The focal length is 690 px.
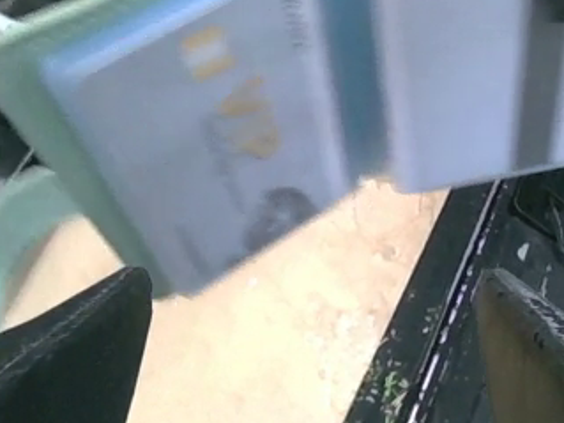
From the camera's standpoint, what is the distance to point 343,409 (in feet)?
1.47

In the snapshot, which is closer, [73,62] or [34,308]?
[73,62]

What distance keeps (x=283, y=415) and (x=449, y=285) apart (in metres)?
0.17

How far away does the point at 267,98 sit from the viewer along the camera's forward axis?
0.15 meters

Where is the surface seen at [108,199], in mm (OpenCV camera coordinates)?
(-39, -3, 160)

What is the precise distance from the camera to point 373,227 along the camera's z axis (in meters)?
0.51

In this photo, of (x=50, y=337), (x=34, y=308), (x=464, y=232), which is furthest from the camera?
(x=464, y=232)

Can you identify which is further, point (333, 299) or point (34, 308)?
point (333, 299)

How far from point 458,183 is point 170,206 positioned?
0.08 m

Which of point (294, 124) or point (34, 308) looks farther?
point (34, 308)

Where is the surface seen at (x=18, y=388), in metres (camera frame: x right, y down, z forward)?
(-0.033, 0.023, 0.093)

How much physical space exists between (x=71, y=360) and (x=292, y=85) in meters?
0.08

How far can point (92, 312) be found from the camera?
0.12 meters

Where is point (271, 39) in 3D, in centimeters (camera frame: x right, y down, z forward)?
(-0.2, -3.6, 14.4)

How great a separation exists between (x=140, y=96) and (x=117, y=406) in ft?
0.20

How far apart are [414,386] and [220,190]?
1.131 feet

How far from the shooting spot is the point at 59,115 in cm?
14.3

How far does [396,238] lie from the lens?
1.690 ft

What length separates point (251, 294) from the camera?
1.501ft

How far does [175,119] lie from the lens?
5.88 inches

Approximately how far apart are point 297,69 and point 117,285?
0.198 ft

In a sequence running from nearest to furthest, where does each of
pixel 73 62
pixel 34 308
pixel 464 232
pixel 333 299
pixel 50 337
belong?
pixel 50 337
pixel 73 62
pixel 34 308
pixel 333 299
pixel 464 232

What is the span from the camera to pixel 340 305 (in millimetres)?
477
